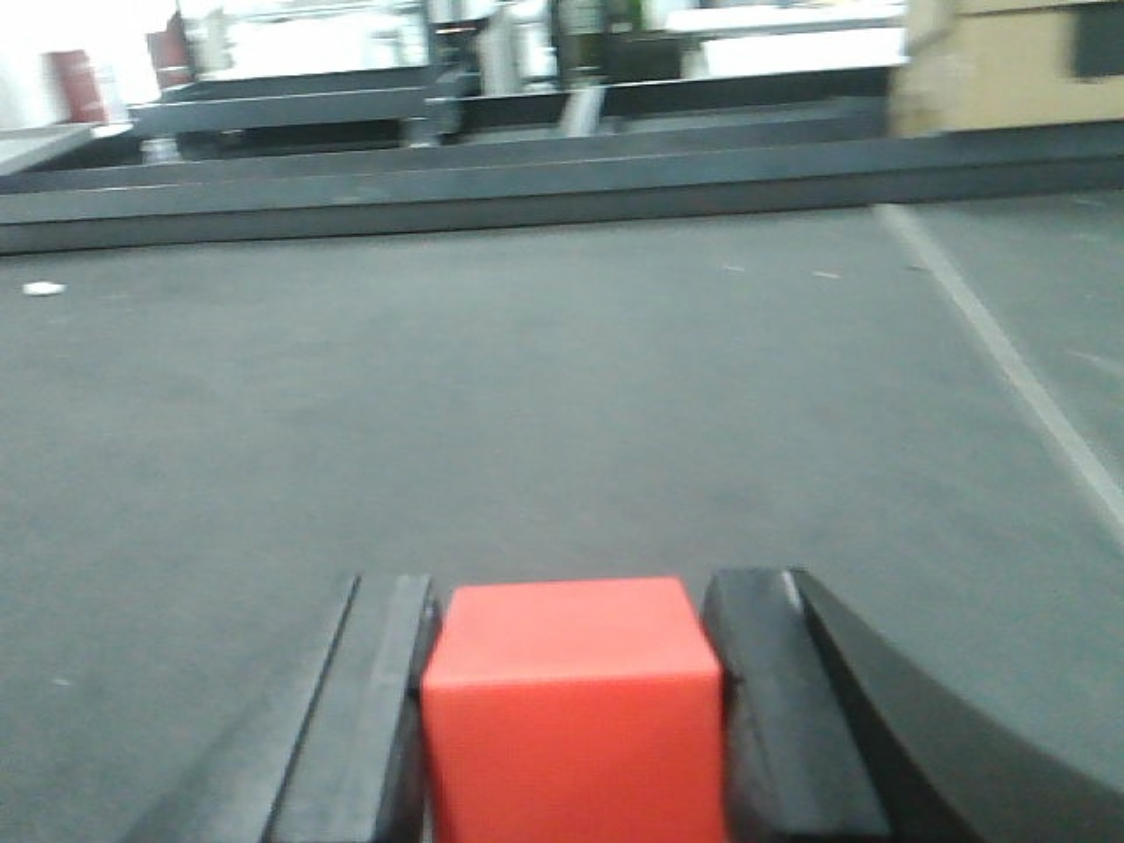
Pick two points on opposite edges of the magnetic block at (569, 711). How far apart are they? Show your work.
Real size ≈ 3.2 cm
Edges: (424, 713), (719, 710)
Size in the image = sqrt((719 - 424)^2 + (713 - 710)^2) = 295 px
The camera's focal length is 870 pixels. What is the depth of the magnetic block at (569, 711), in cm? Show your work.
Distance from the camera = focal length * real size / size in the image = 870 * 3.2 / 295 = 9.4 cm
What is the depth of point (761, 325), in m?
0.789
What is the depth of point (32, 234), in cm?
116.0
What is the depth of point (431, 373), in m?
0.772
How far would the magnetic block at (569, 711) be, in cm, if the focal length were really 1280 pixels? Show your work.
Distance from the camera = focal length * real size / size in the image = 1280 * 3.2 / 295 = 13.9 cm
